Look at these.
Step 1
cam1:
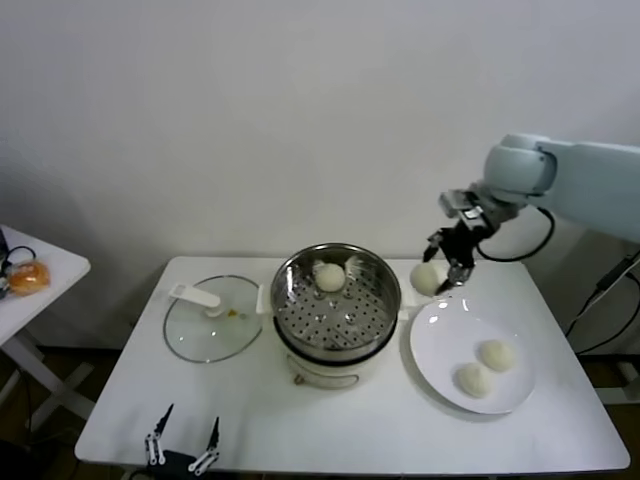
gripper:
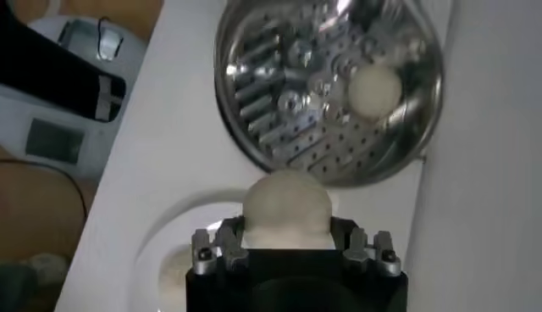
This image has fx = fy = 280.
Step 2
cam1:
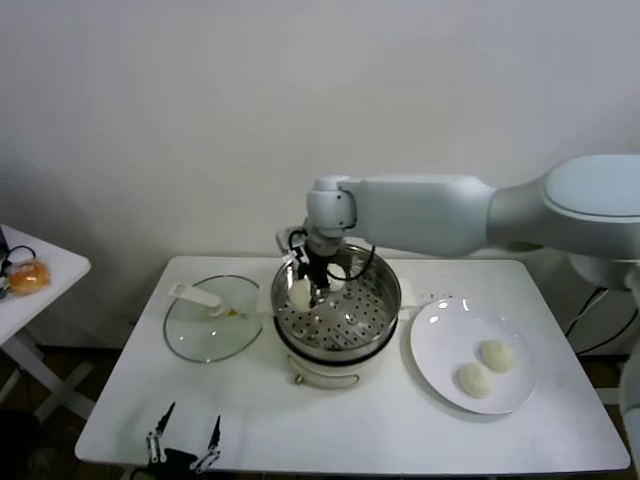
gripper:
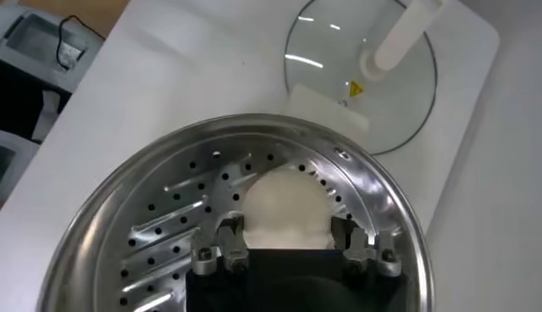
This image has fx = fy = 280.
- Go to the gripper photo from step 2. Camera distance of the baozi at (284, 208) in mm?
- 249 mm
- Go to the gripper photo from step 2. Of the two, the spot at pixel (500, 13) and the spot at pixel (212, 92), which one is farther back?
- the spot at pixel (500, 13)
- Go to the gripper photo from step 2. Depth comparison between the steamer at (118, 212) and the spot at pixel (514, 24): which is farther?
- the spot at pixel (514, 24)
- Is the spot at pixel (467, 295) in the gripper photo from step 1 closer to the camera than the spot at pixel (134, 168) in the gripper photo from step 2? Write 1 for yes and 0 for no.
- 0
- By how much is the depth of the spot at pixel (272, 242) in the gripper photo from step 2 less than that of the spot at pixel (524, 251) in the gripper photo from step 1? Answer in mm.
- 136 mm
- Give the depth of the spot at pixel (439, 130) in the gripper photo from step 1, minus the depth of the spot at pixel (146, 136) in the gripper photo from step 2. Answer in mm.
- 204 mm
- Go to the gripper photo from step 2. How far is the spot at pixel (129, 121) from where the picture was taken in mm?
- 395 mm
